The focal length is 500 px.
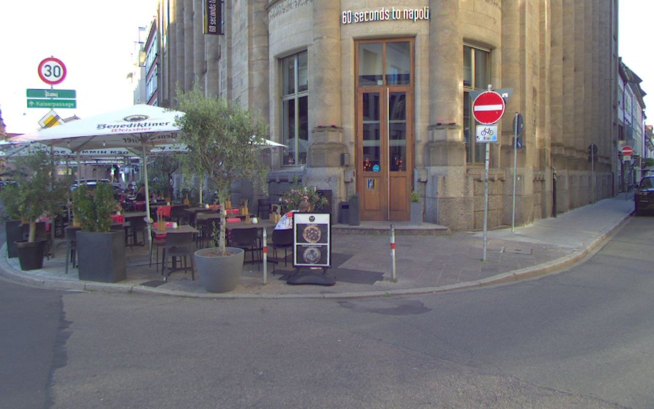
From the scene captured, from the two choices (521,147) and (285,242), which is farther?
(521,147)

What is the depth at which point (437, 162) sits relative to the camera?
45.6 feet

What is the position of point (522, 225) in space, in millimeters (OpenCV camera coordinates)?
(5717, 585, 15291)

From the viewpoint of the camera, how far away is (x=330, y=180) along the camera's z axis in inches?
548

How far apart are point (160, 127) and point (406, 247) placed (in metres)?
5.75

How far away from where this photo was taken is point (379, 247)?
10.8 meters

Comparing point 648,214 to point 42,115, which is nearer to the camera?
point 42,115

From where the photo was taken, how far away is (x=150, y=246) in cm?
971

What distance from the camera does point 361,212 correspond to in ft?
44.6

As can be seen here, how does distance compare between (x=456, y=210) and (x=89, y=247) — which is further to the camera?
(x=456, y=210)

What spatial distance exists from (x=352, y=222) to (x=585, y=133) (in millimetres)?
20052

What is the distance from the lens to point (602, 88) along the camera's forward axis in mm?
33510

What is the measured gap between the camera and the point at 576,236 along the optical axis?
13.2m

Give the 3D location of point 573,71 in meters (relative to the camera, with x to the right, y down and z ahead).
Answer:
(11.81, -6.20, 24.92)

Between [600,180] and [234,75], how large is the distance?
2341 cm

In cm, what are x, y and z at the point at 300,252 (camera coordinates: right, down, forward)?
(-44, 75, 815)

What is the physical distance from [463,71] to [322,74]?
13.3ft

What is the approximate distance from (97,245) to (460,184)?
9576mm

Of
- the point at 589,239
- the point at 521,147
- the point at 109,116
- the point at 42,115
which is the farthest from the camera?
the point at 521,147

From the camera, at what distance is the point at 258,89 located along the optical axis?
1654cm

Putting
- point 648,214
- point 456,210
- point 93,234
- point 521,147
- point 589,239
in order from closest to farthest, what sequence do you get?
point 93,234 < point 589,239 < point 456,210 < point 521,147 < point 648,214

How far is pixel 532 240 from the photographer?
12306 mm

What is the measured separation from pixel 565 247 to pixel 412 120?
16.8 ft
